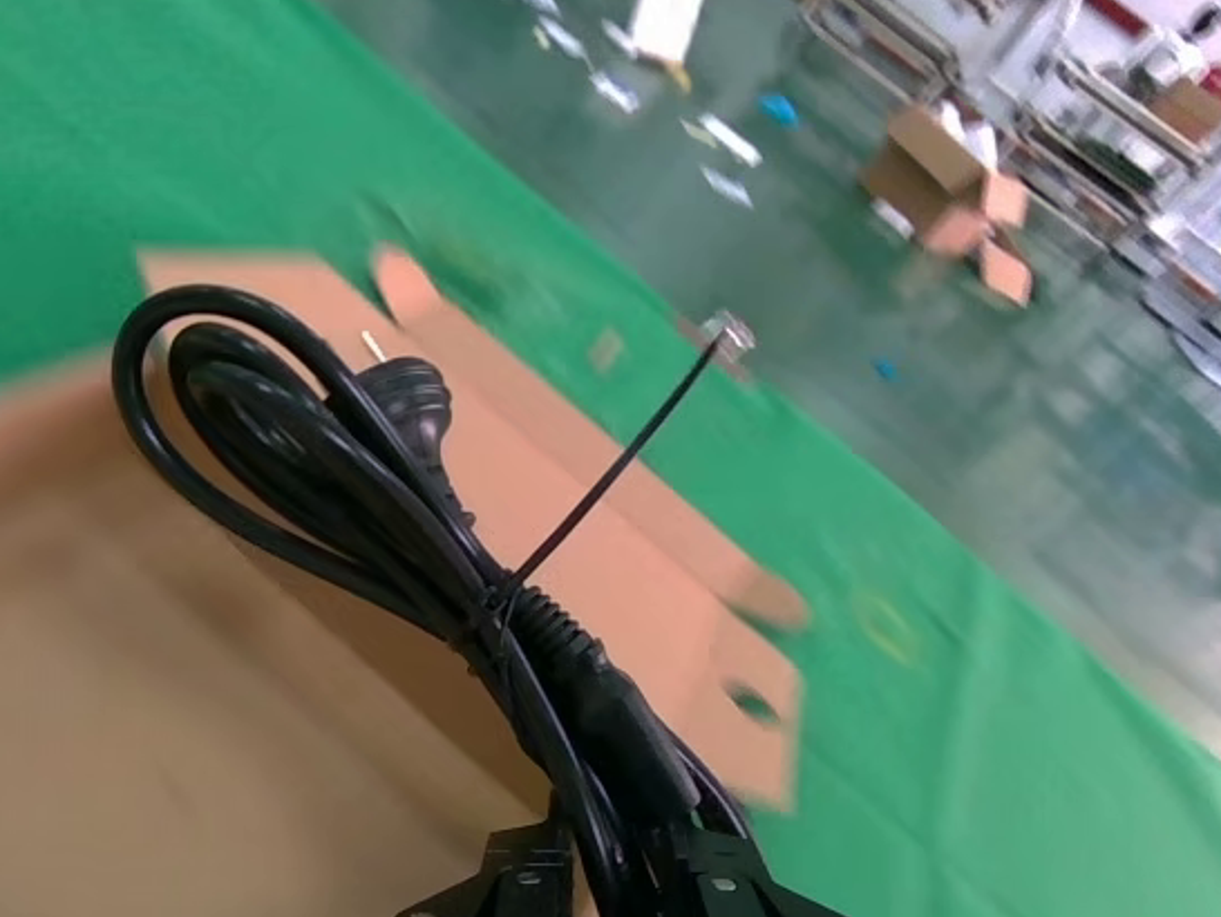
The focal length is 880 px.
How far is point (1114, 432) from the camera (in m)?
4.038
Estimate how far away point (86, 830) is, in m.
0.250
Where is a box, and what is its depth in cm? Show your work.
Location: (926, 175)
Edges: (884, 147), (990, 228)
Size in pixels = √((990 - 884)² + (228 - 147)²) = 133 px
True size ≈ 59.7 cm
Depth = focal length · true size / size in pixels = 880 · 59.7 / 133 = 395.0 cm
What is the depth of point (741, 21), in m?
5.293
